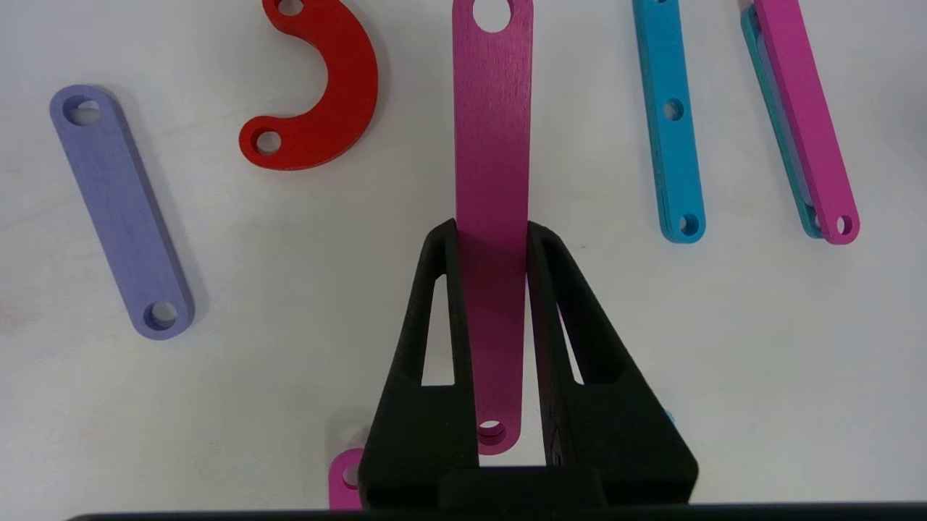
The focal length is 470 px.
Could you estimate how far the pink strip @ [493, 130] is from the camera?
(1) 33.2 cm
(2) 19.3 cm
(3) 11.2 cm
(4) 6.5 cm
(3)

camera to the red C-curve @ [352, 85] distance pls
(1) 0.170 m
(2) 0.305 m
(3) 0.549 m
(1)

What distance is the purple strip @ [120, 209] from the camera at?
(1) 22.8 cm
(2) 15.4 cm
(2)

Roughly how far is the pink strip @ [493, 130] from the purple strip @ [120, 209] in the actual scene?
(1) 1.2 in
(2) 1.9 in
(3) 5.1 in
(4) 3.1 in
(3)

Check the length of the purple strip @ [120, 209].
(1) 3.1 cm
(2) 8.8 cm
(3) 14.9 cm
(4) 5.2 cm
(2)

